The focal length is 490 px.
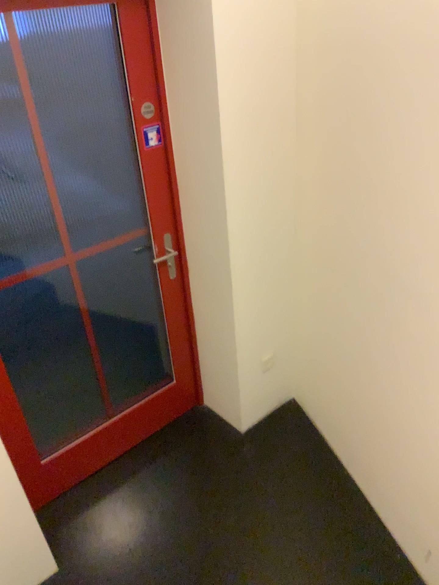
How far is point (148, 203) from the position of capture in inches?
82.4

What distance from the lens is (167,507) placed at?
2207 mm

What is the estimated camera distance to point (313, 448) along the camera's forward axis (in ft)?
8.00

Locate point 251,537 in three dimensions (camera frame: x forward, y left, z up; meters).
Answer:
(2.06, -0.14, -1.05)

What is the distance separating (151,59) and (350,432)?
1.74 meters

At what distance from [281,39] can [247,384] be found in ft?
4.99

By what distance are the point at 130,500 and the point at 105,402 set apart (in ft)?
2.21

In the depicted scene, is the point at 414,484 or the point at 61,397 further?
the point at 61,397

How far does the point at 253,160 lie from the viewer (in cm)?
192

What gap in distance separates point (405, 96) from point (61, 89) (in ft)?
6.65

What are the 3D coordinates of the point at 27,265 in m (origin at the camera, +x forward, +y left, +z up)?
(3.56, 1.38, 0.15)

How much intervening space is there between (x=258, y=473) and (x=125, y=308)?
65.1 inches

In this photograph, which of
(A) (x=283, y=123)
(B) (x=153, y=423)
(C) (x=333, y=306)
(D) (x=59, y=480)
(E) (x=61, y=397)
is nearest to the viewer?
(A) (x=283, y=123)

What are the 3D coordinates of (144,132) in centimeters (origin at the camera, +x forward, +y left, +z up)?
(200, 30, 63)

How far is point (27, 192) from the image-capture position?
3379 millimetres

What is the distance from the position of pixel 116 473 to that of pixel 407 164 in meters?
1.91

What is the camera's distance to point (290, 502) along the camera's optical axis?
2186mm

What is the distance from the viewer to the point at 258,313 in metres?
2.28

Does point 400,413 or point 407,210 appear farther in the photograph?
point 400,413

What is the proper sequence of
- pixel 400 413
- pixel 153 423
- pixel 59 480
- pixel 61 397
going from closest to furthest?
pixel 400 413
pixel 59 480
pixel 153 423
pixel 61 397

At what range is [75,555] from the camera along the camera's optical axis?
205cm

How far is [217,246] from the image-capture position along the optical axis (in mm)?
2035

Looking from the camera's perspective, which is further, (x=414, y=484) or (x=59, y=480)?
(x=59, y=480)
